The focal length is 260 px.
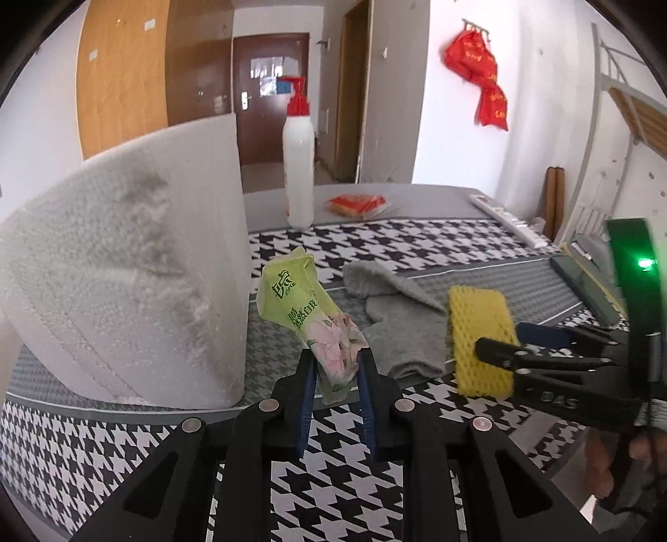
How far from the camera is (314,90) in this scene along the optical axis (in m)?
2.773

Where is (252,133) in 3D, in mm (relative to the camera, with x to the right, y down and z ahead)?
(-1170, -2208, 2991)

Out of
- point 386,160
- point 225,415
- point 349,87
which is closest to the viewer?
point 225,415

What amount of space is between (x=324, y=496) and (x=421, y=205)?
436 millimetres

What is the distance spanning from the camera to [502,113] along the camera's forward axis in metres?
0.969

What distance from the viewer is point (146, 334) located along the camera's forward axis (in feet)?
0.296

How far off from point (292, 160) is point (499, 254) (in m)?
0.310

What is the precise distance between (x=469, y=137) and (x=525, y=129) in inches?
22.30

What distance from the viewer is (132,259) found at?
6.8cm

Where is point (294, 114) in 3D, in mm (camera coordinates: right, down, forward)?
(-47, -206, 246)

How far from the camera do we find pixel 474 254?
0.310 metres

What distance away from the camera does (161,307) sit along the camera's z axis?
3.28 inches

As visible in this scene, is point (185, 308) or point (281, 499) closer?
point (185, 308)

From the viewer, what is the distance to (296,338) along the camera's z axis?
202 mm

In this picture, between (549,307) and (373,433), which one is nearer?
(373,433)

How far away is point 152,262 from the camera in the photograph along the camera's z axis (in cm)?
7.2

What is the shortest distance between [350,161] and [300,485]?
2.896m
